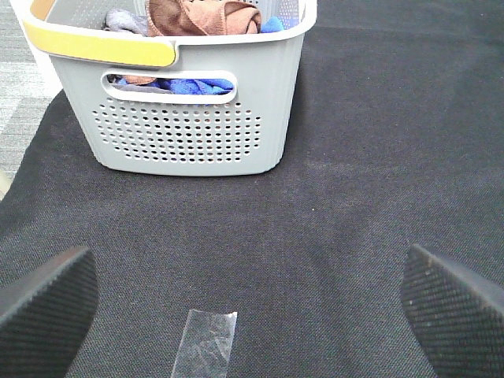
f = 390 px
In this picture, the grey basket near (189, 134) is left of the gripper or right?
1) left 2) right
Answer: 1)
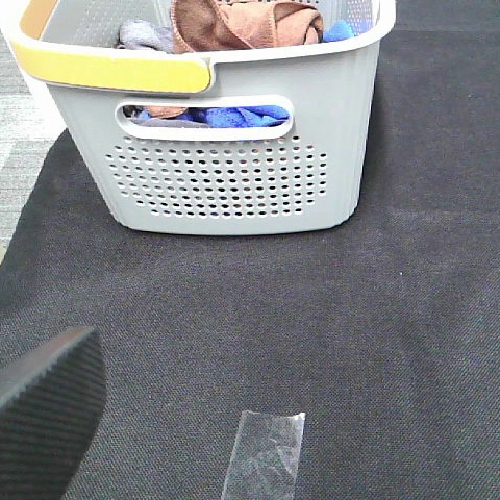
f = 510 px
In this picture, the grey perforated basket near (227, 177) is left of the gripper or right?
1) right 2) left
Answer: 2)
